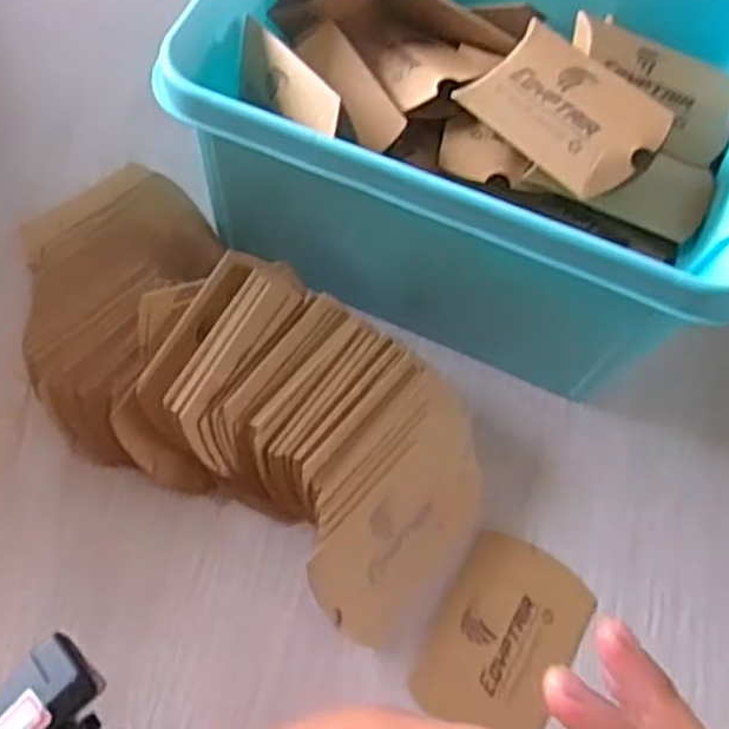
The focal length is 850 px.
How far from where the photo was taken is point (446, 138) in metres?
0.411

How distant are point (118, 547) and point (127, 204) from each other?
0.190 m

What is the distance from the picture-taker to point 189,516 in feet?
1.466

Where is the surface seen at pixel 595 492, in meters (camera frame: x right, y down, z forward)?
(0.118, 0.063, 0.473)

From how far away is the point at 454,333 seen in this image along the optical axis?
48.2cm

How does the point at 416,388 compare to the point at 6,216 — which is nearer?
the point at 416,388

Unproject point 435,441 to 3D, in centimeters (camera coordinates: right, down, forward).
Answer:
(3.4, 3.6, 43.8)

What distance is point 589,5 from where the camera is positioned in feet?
1.469

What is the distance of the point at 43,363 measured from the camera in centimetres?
43.0

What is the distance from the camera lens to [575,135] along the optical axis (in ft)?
1.247

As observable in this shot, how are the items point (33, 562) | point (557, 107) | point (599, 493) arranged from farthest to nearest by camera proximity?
1. point (599, 493)
2. point (33, 562)
3. point (557, 107)

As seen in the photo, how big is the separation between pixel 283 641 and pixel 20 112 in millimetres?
378

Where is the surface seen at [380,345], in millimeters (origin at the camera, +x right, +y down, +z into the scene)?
(7, -11, 438)

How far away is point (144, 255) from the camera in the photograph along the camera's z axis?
46.5 centimetres

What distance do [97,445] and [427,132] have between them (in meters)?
0.231

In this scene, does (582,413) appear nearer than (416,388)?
No

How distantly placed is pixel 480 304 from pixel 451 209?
0.346 ft

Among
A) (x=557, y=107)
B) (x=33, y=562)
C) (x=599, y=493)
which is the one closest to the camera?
(x=557, y=107)

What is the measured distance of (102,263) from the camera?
0.456 metres

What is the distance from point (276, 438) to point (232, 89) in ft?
0.577

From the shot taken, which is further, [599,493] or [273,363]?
[599,493]

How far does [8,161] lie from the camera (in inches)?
20.37

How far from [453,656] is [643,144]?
251 millimetres
